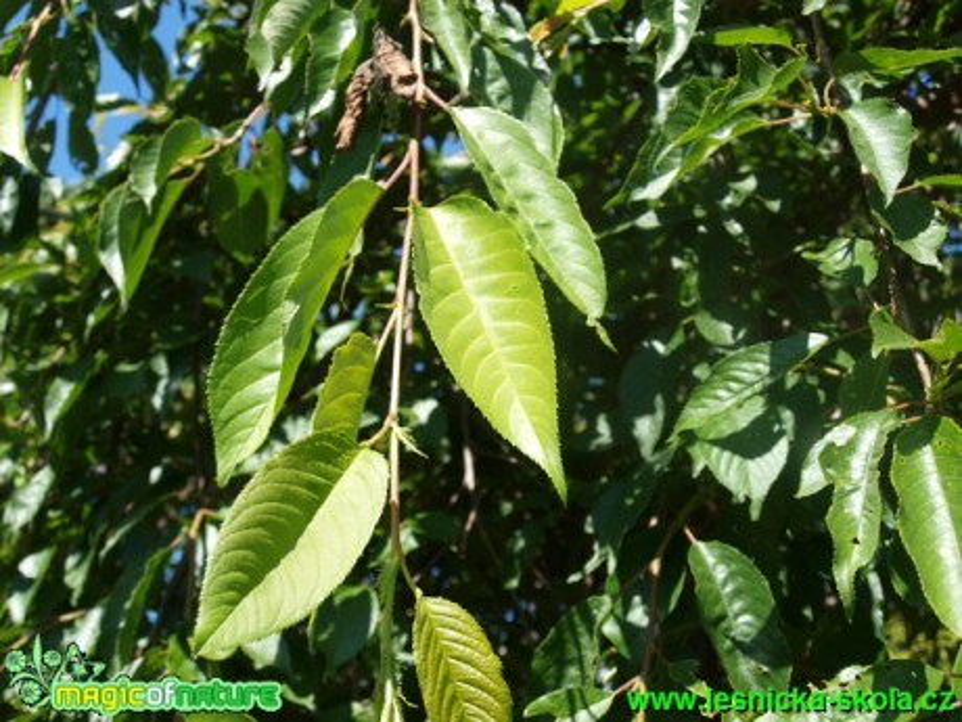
If you stretched a string from the green leaf located at column 279, row 323 straight to the slender stem located at column 237, row 132, how long would it be? Tell me briefly. Answer: Looks like 18.3 cm.
Given the slender stem located at column 237, row 132 and the green leaf located at column 279, row 323, return the one closer to the camera. Tell me briefly. Answer: Should be the green leaf.
How far away from the viewer does pixel column 758, row 404 sit? Answer in a sentence. Answer: Its depth is about 51.5 cm.
Guess how far pixel column 509, row 44 is from the lens. Tell me briefly. Answer: About 51.9 cm from the camera.
